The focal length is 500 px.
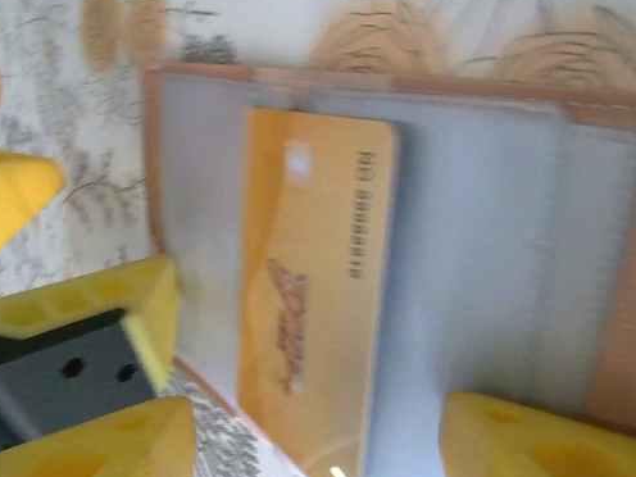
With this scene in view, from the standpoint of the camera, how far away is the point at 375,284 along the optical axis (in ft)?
0.33

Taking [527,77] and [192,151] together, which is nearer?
[527,77]

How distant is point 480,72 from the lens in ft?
0.30

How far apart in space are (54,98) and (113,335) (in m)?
0.17

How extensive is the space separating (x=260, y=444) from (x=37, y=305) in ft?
0.25

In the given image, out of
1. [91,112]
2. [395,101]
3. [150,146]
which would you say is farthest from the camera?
[91,112]

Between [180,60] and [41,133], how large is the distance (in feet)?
0.49

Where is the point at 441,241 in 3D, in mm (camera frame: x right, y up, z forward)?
(23, -1, 92)

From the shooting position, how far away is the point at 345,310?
0.11 meters

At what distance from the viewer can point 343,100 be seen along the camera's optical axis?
108 mm

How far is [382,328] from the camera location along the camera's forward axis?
105mm

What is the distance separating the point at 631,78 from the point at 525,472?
58mm

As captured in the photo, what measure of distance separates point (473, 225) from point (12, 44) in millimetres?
311

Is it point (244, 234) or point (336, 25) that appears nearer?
point (336, 25)

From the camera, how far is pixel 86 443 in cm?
7.3

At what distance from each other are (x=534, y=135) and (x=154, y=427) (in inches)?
2.94

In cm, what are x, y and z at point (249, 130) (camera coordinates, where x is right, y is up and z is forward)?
(-1.7, 2.7, 12.6)

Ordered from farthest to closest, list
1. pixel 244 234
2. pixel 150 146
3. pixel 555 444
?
pixel 150 146, pixel 244 234, pixel 555 444

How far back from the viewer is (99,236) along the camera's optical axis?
0.744 ft

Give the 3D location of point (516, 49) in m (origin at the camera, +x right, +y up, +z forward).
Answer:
(0.034, 0.033, 0.085)

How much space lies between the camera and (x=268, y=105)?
0.12 m

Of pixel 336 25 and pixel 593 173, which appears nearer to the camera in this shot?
pixel 593 173

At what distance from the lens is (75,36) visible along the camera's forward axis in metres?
0.22
